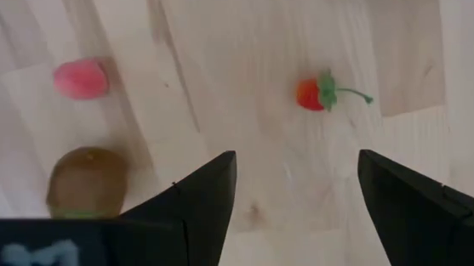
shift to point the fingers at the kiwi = left by 0.14 metres; down by 0.06 metres
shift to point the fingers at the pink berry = left by 0.14 metres; up by 0.01 metres
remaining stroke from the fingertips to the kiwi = 0.07 metres
